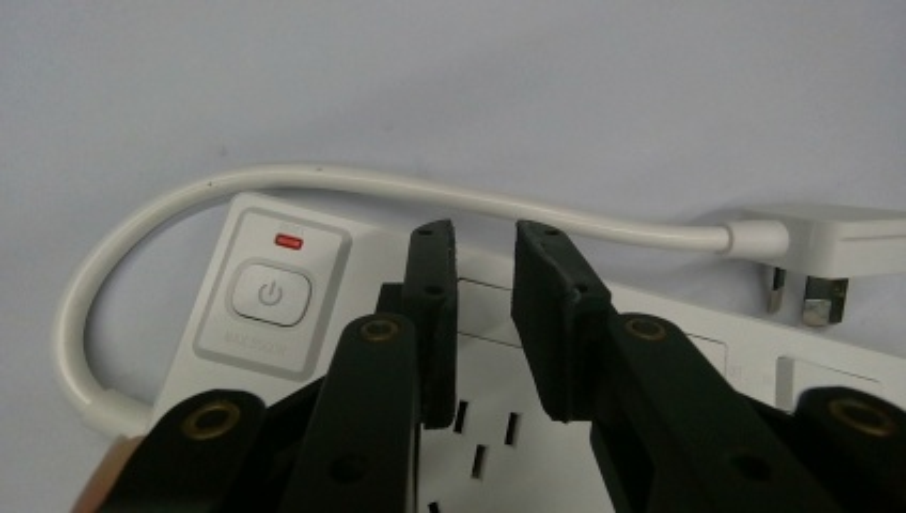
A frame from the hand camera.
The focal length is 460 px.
Input: depth of the power strip
Answer in cm. Reply in plain English.
Output: Depth: 10.8 centimeters.
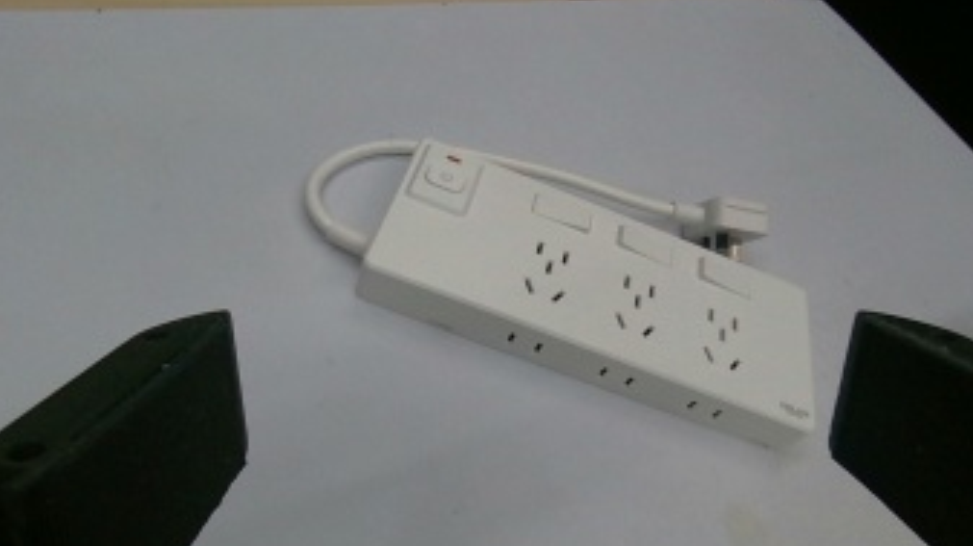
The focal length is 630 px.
Input: depth of the power strip
Answer in cm. Reply in plain English.
Output: Depth: 27.9 centimeters.
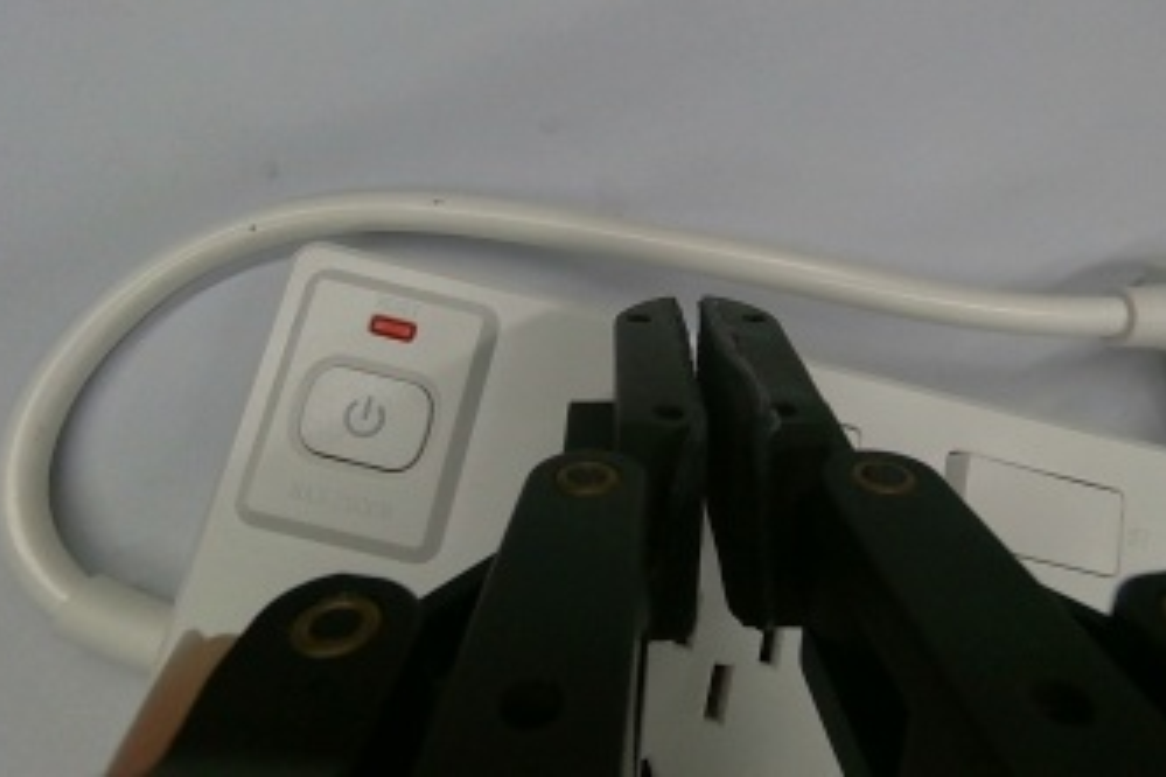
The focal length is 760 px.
Input: depth of the power strip at column 421, row 372
Answer in cm. Reply in plain English.
Output: Depth: 11.2 centimeters.
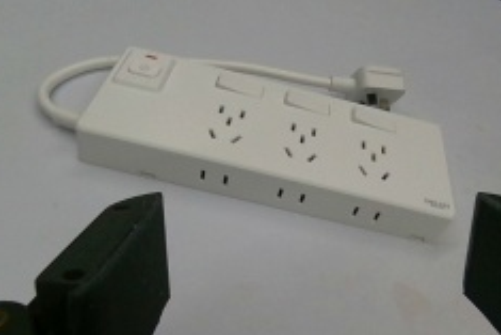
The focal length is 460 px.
Input: depth of the power strip
Answer in cm. Reply in plain English.
Output: Depth: 25.8 centimeters.
